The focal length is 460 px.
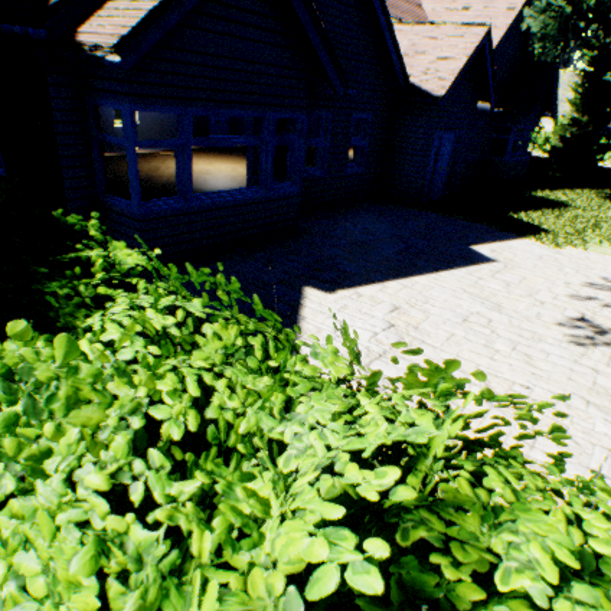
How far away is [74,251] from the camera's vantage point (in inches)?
107

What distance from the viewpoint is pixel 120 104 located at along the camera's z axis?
7175 millimetres

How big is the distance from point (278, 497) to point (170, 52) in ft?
25.3

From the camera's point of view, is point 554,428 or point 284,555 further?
point 554,428

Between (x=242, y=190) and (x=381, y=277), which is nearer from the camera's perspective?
(x=381, y=277)

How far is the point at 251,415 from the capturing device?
1544mm

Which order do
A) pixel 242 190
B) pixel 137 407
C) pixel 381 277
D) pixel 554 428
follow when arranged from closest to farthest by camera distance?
pixel 137 407 < pixel 554 428 < pixel 381 277 < pixel 242 190

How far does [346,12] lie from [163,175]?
768 centimetres

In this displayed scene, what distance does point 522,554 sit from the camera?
3.39ft

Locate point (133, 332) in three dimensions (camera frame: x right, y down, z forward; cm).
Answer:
(-59, 10, 165)

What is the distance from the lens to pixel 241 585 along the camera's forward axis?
0.92 meters

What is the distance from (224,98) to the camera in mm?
8301

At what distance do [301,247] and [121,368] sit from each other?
905 cm

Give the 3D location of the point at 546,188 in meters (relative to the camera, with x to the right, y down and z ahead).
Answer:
(11.47, -5.53, 21.45)

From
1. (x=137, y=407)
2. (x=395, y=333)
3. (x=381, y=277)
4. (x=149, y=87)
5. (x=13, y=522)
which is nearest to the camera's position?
(x=13, y=522)

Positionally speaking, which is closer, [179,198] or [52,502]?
[52,502]

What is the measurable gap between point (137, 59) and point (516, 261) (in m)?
8.52

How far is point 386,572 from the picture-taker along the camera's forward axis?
318cm

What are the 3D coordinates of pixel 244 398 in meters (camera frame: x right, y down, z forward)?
(-0.21, 0.32, 1.59)

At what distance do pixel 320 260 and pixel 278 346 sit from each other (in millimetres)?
7470

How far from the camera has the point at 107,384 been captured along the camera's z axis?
5.37 ft

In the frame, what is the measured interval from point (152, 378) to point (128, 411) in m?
0.10

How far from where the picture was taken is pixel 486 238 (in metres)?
12.2
